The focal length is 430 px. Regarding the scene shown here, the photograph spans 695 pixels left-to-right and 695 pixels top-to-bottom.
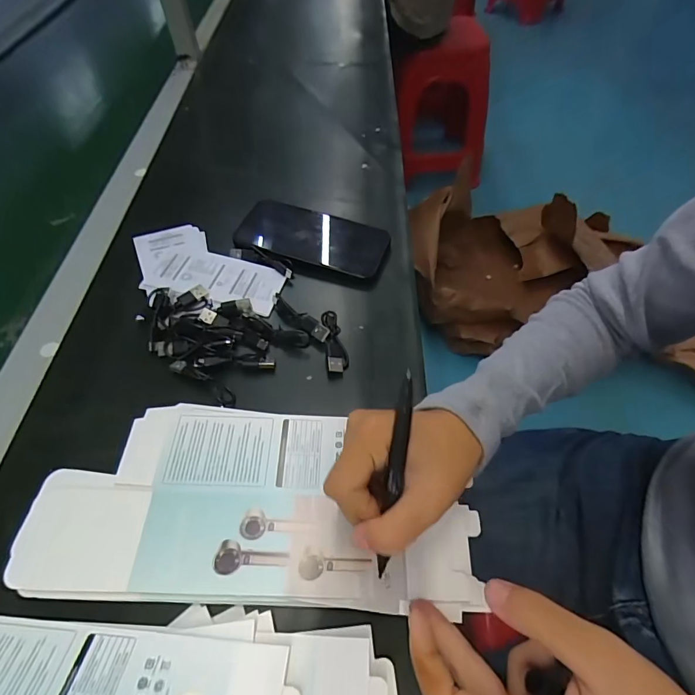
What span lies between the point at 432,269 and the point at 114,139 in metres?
0.810

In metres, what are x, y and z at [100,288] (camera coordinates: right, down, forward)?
(-0.226, -0.054, 0.392)

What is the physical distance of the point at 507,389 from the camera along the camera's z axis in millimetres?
290

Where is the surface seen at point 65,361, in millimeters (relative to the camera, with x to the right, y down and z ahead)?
(-231, 11, 351)

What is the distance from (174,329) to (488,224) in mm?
1248

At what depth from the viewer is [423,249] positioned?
1.183 m

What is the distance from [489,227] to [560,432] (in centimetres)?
104.0

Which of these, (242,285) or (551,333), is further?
(242,285)

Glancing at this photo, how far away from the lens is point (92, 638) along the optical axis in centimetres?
23.1

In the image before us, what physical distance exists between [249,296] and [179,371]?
0.313 ft

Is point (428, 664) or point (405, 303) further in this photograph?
point (405, 303)

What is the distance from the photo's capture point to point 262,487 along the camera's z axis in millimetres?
283

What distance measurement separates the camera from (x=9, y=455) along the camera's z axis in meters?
0.305

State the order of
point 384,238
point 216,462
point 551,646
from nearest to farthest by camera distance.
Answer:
1. point 551,646
2. point 216,462
3. point 384,238

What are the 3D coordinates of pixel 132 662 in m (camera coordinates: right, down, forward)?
(-0.110, 0.161, 0.219)

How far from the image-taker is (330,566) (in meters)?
0.258

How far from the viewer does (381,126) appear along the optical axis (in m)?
0.575

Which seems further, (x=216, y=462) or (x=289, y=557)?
(x=216, y=462)

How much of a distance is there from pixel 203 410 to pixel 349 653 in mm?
182

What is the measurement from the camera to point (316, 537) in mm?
267

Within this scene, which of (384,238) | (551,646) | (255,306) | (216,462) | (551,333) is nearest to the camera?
(551,646)

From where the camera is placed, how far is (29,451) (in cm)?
30.7

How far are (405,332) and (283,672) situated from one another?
0.259 meters
